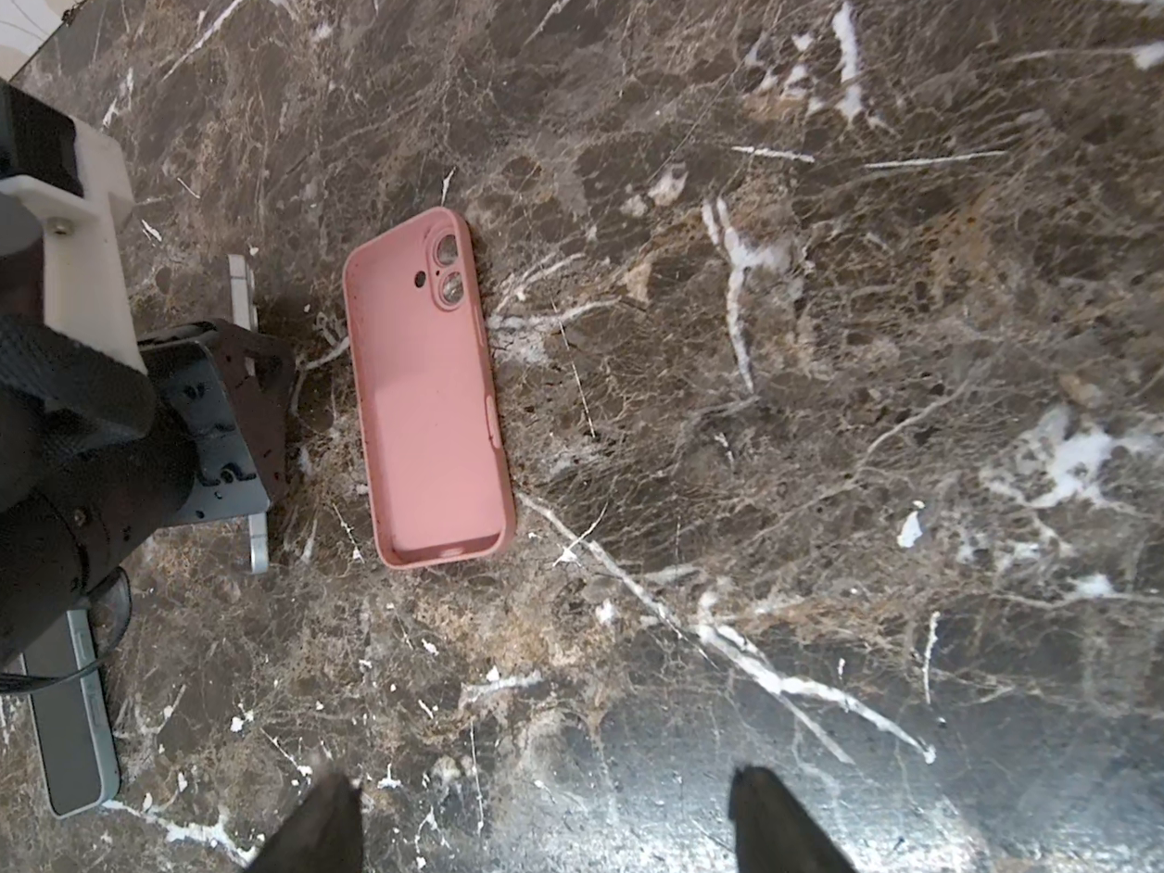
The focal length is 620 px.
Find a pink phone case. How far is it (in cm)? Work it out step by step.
Pixel: (433, 449)
Endpoints: (396, 226), (450, 560)
Size in the image = √((450 − 396)² + (560 − 226)²) = 338 px
Real size ≈ 15.2 cm
Distance = focal length × real size ÷ size in the image = 620 × 15.2 ÷ 338 = 27.9 cm
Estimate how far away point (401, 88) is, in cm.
31.1
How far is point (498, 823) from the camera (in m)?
0.271
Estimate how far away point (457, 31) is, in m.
0.297
